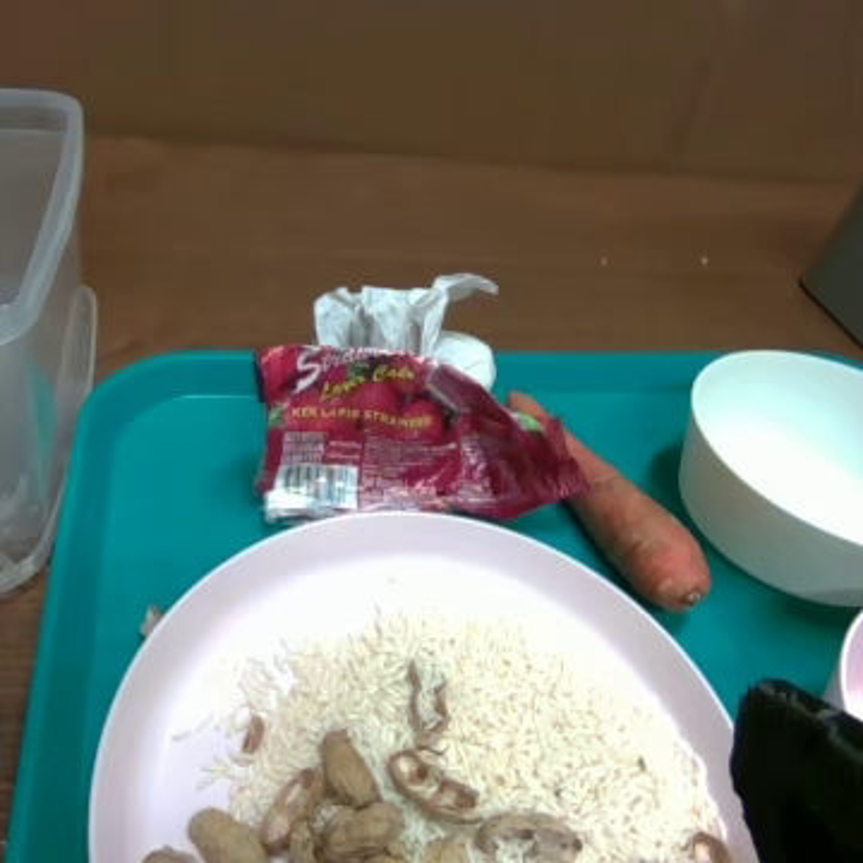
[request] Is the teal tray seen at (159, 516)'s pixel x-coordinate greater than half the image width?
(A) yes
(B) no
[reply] B
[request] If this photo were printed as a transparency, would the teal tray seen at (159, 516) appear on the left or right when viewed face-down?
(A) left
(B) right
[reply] B
